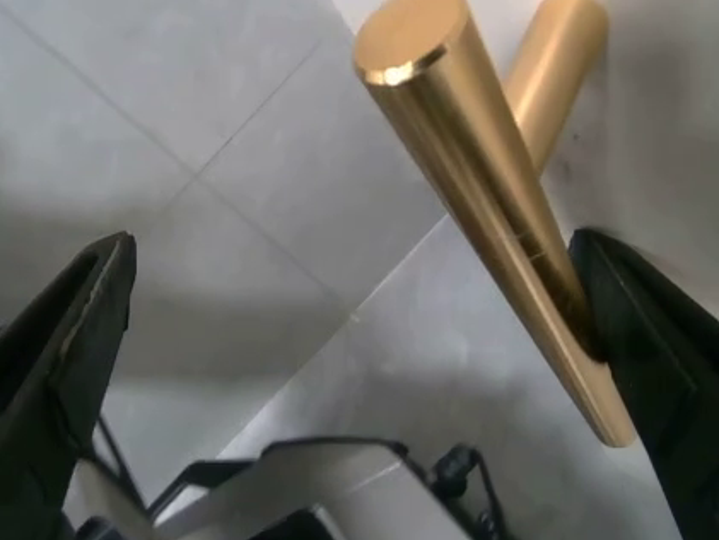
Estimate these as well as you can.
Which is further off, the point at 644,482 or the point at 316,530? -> the point at 316,530
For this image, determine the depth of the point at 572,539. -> 0.668 m
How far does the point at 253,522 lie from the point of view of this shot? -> 0.770 m
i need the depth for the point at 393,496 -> 0.749 m
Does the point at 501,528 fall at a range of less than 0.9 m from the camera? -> yep
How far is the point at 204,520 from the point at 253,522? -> 0.074 m
